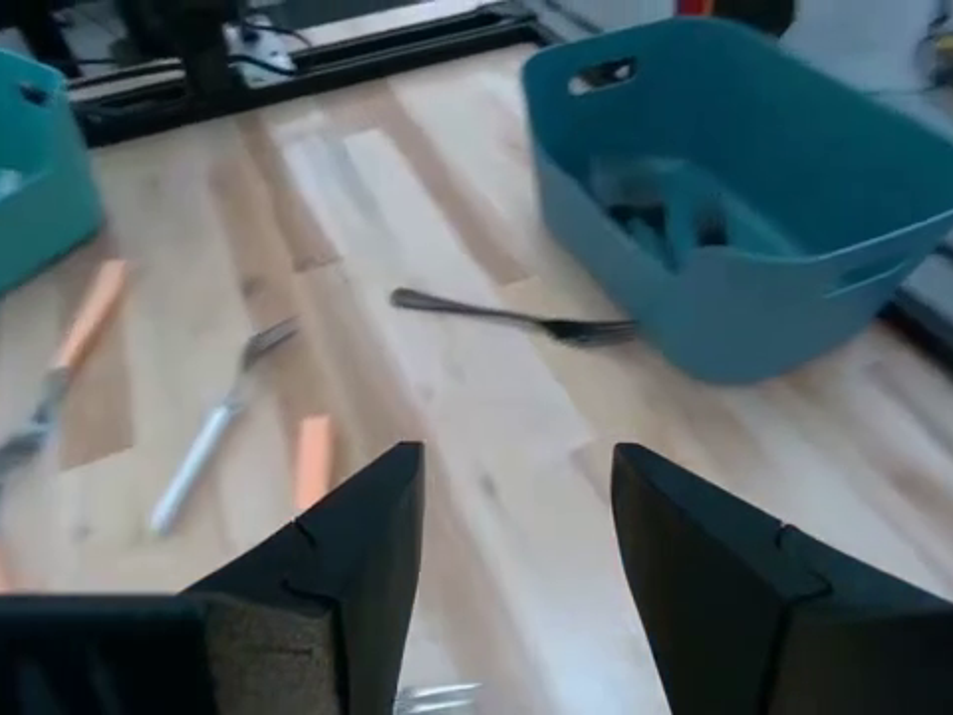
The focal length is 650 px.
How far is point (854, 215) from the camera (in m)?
0.429
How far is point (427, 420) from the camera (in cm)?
40.3
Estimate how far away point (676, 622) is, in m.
0.082
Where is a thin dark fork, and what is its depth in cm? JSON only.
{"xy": [584, 334], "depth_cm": 44.0}
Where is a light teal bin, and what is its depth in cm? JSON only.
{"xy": [731, 132], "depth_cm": 50.8}
